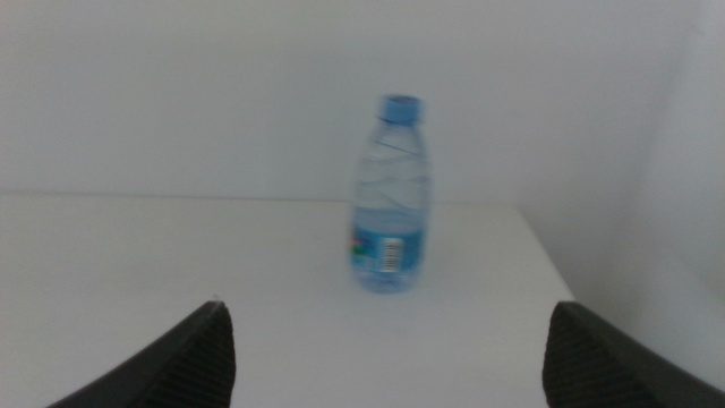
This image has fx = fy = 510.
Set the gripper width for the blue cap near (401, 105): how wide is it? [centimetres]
about 2.9 cm
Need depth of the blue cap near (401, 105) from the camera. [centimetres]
about 37.6 cm
